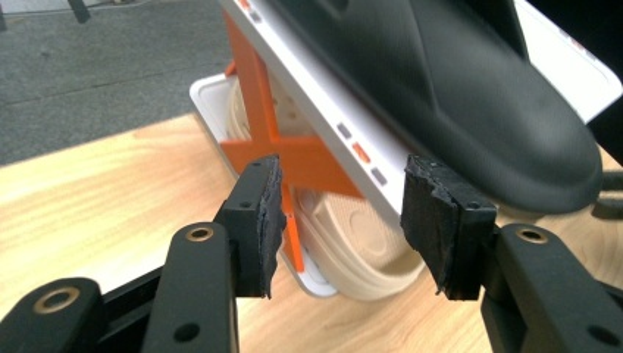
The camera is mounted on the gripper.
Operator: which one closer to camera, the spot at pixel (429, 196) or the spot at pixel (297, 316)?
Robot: The spot at pixel (429, 196).
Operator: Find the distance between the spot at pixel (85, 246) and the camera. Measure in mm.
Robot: 251 mm.
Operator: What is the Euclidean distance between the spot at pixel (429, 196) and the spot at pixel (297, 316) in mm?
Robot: 213 mm.
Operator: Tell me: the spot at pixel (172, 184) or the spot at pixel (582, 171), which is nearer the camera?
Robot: The spot at pixel (582, 171).
